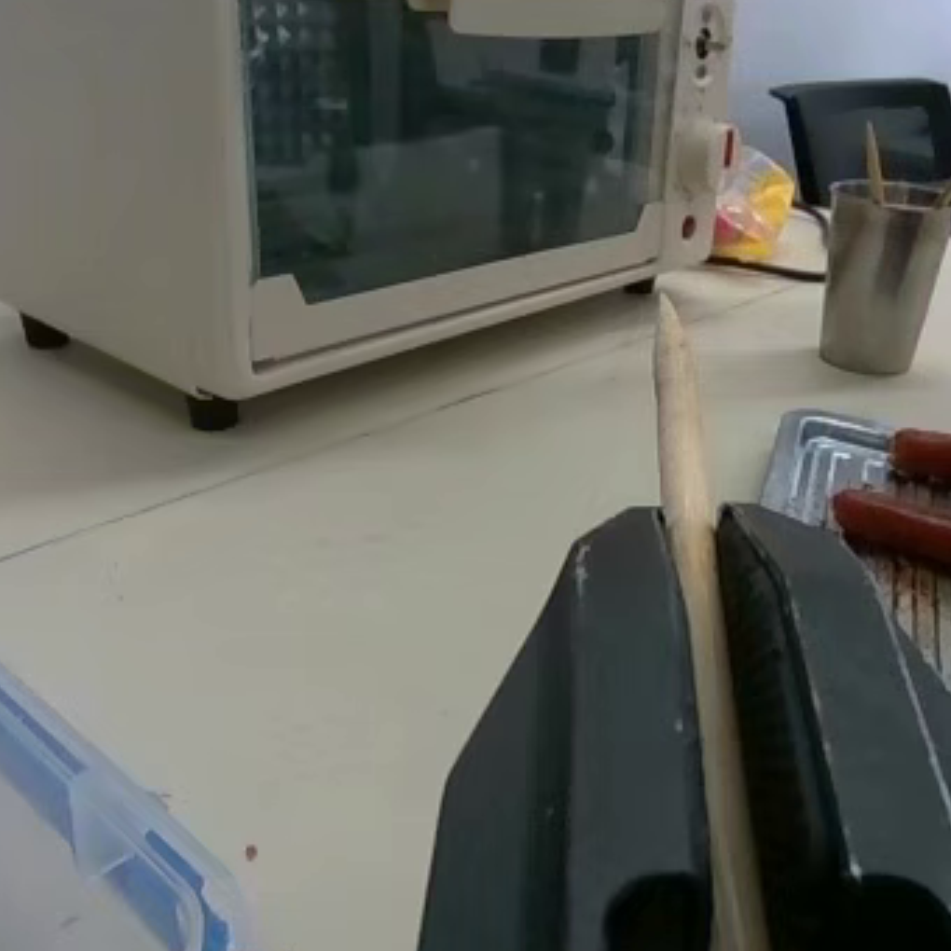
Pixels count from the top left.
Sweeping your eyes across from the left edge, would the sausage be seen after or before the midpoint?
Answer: after
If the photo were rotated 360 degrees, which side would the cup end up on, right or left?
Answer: right
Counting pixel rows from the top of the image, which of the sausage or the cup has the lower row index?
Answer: the cup
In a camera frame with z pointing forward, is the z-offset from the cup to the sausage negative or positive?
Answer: negative
